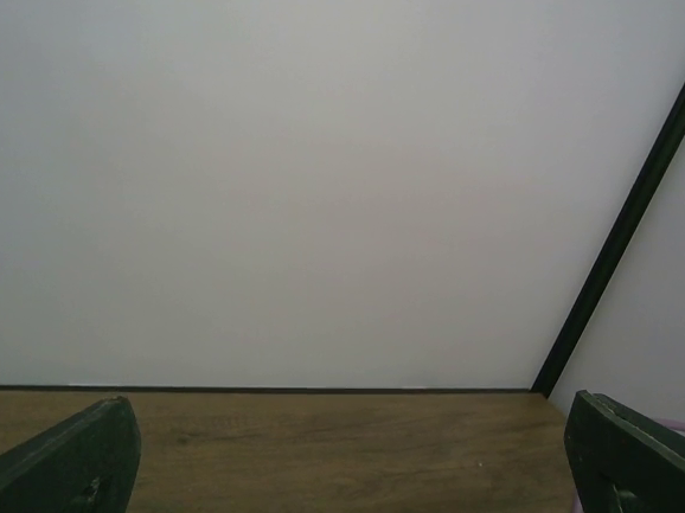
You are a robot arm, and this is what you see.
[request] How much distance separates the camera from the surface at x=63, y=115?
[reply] About 501 millimeters from the camera.
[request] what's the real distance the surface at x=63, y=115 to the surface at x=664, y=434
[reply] About 584 millimeters apart.
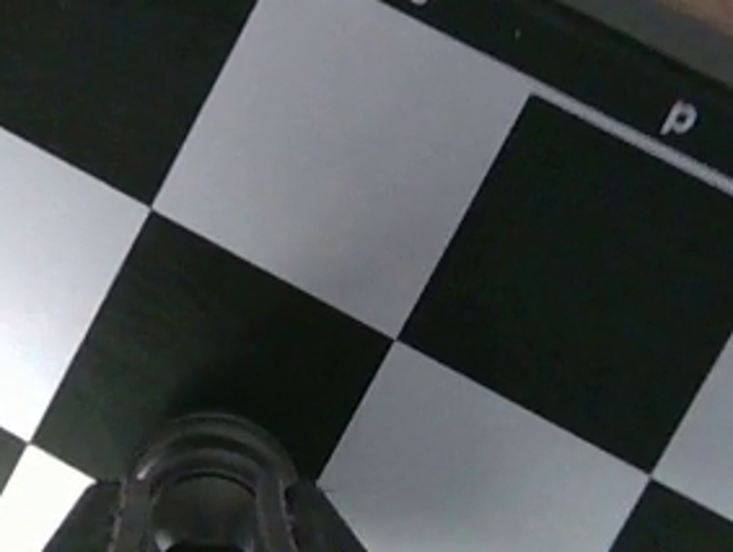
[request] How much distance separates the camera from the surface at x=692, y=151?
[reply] About 117 millimeters from the camera.
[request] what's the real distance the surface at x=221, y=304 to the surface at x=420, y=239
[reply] About 24 millimeters apart.
